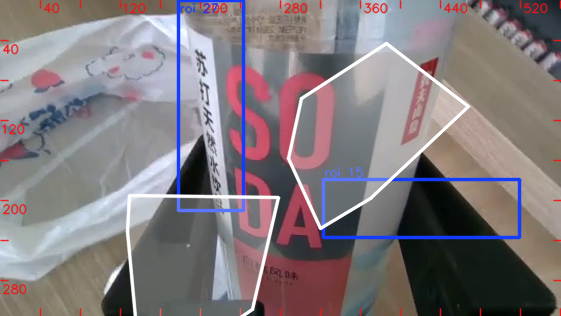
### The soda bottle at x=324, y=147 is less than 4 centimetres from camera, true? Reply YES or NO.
NO.

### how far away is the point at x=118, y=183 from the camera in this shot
I'd estimate 35 centimetres.

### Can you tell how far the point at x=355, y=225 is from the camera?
The depth is 9 centimetres.

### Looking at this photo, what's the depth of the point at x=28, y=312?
28 centimetres or so.

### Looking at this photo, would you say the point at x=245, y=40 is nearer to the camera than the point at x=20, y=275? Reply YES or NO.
YES.

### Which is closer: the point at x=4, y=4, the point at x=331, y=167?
I'd say the point at x=331, y=167.

